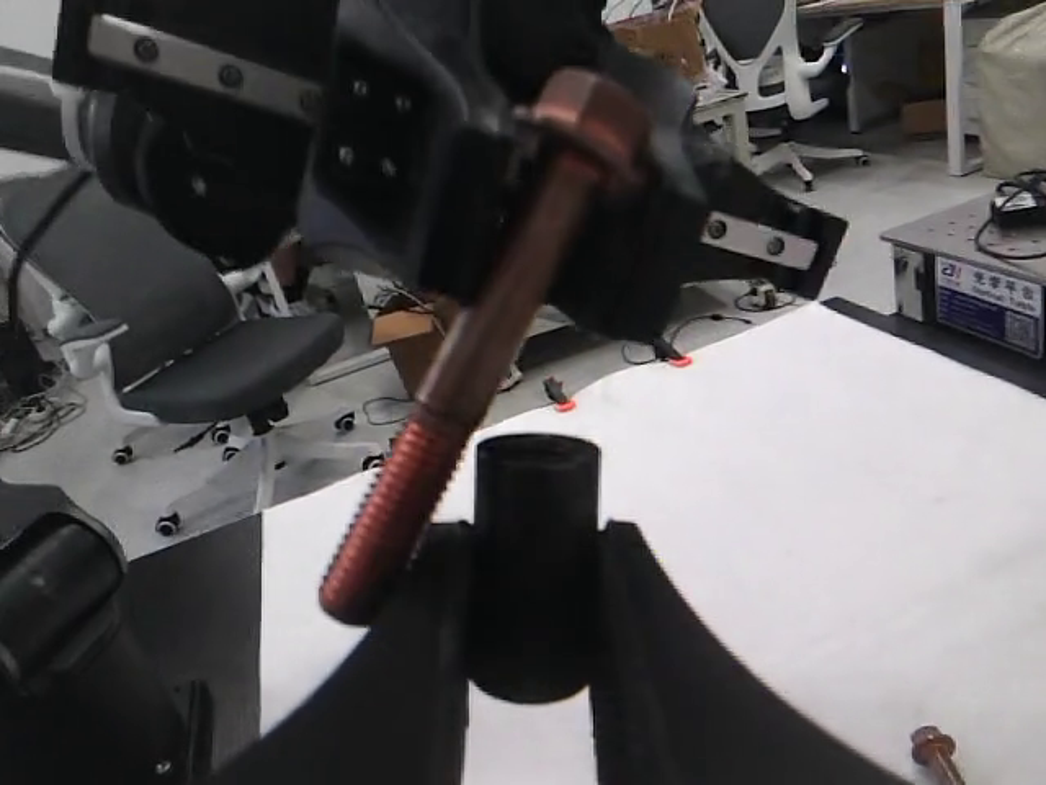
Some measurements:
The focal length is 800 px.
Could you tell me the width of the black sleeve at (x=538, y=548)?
Roughly 1.7 centimetres

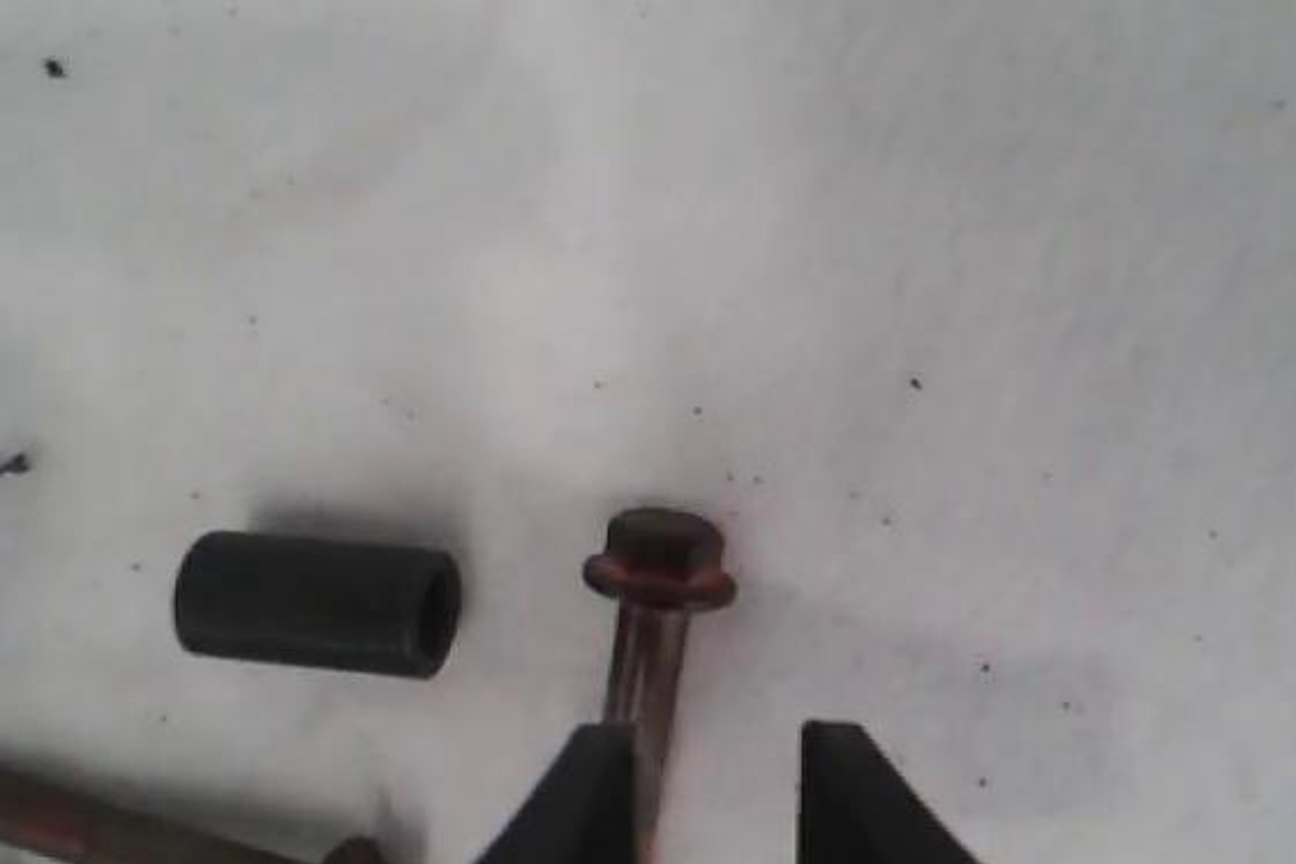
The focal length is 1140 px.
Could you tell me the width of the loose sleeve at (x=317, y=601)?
Roughly 1.8 centimetres

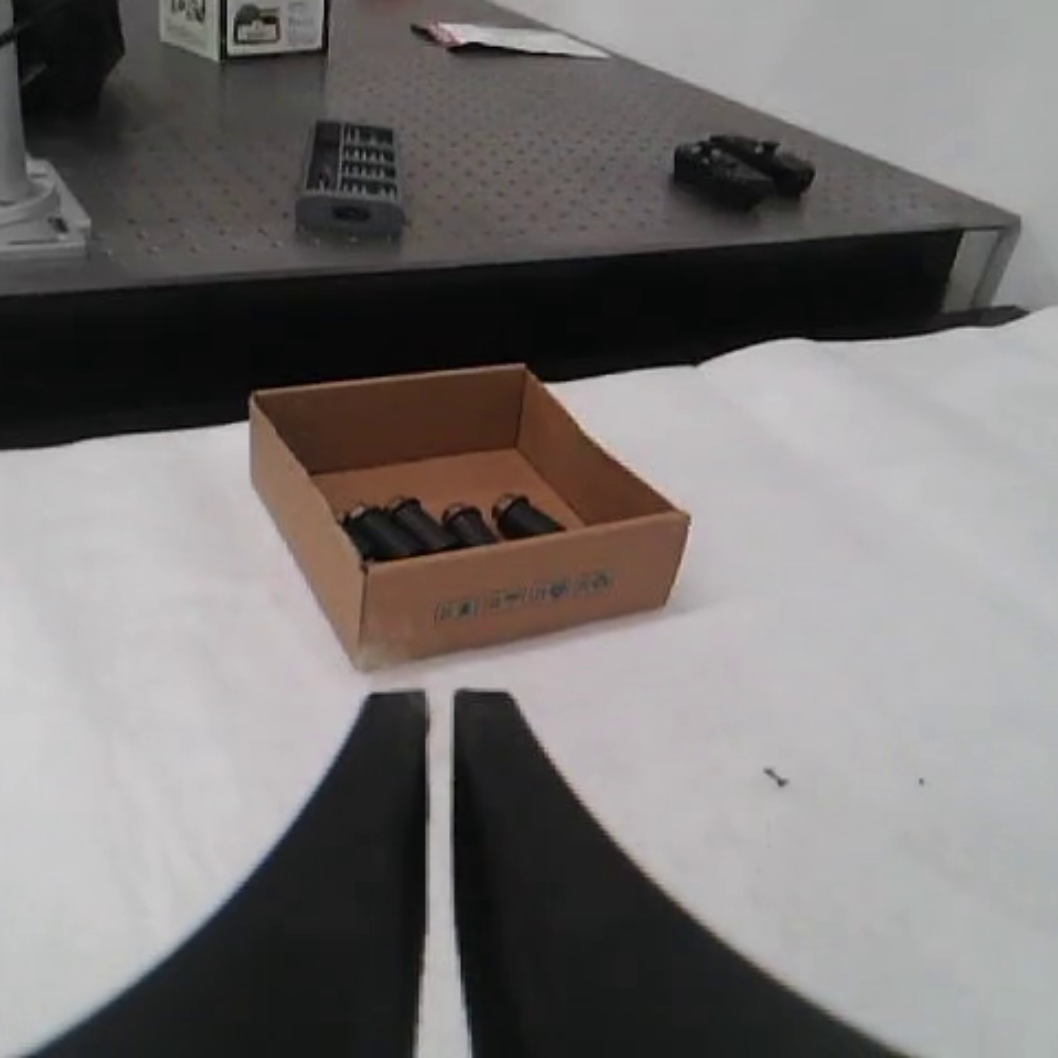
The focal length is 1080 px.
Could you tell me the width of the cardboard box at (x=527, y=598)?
Roughly 16.1 centimetres

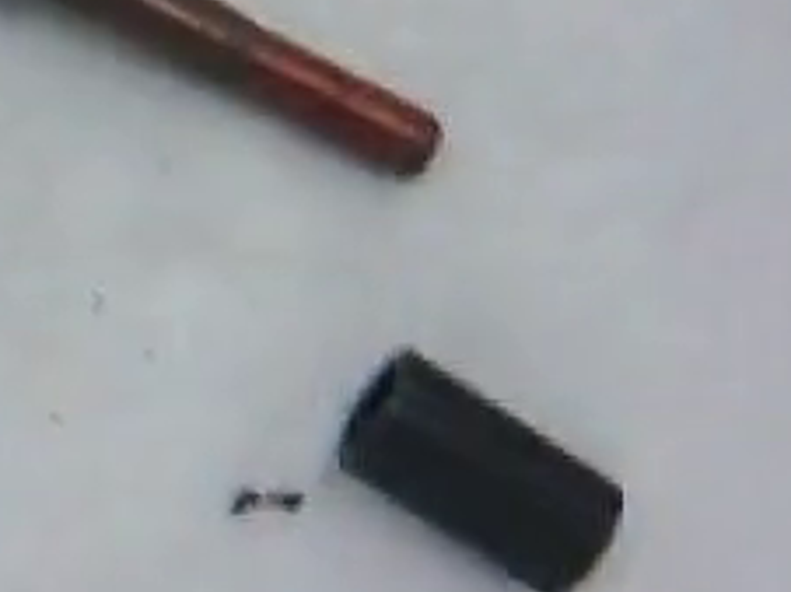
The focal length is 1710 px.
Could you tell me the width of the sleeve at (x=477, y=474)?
Roughly 1.8 centimetres

